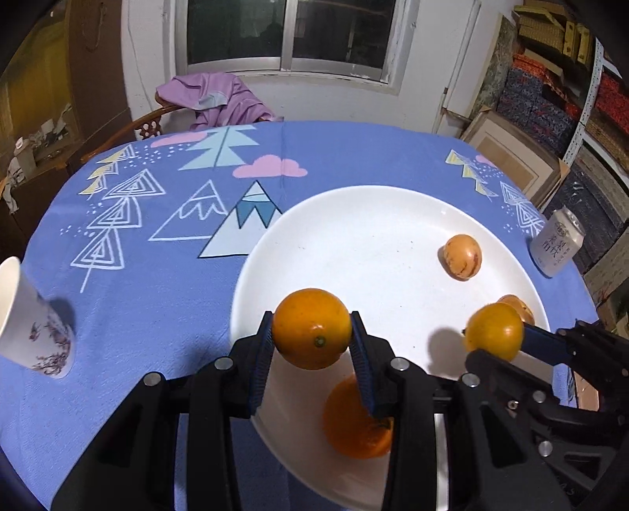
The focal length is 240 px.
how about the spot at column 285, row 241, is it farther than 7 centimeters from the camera Yes.
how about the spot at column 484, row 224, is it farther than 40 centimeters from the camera No.
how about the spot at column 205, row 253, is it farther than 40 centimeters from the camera No.
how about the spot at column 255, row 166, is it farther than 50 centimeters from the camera No.
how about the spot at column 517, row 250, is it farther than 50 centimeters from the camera No.
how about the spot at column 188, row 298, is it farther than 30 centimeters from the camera No.
